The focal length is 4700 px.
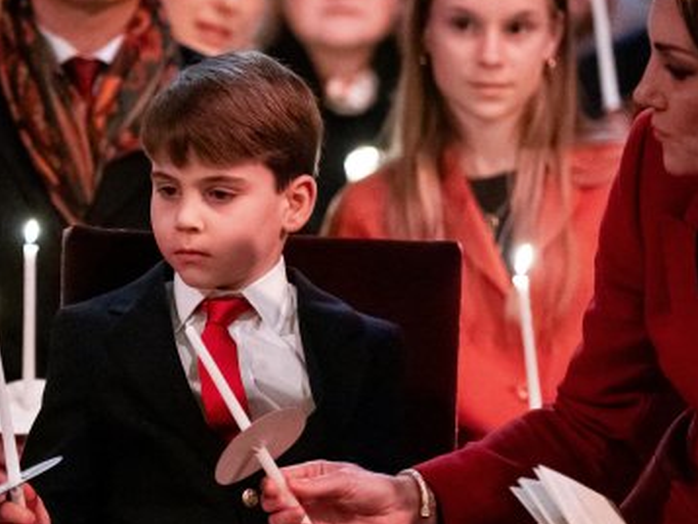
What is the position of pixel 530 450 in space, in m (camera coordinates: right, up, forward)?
(0.25, -0.26, 6.45)

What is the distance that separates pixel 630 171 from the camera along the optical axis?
6.38 m

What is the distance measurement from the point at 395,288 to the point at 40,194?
6.02 ft

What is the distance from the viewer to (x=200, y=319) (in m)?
6.66

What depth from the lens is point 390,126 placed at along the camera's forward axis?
9.58 m

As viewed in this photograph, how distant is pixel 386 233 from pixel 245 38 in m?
3.13

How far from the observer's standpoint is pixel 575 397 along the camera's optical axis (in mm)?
6464

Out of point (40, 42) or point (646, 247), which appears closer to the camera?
point (646, 247)

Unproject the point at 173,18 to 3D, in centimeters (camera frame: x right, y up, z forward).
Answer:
(-45, 62, 1193)

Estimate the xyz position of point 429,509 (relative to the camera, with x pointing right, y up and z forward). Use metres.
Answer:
(0.11, -0.33, 6.31)

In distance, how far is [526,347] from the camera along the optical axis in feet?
24.2

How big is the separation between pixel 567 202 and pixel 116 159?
88cm

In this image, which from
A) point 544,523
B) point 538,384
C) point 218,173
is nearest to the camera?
point 544,523

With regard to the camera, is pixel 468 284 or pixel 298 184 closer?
pixel 298 184

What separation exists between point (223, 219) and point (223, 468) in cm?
63

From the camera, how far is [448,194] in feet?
29.7

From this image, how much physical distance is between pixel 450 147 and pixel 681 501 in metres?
3.11

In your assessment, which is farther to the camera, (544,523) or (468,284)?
(468,284)

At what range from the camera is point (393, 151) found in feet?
30.4

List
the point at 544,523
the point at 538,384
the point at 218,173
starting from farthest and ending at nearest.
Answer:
1. the point at 538,384
2. the point at 218,173
3. the point at 544,523

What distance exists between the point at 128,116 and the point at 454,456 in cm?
260

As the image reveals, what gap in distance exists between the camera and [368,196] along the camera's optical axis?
9.00 meters

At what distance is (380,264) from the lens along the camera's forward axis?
23.1ft
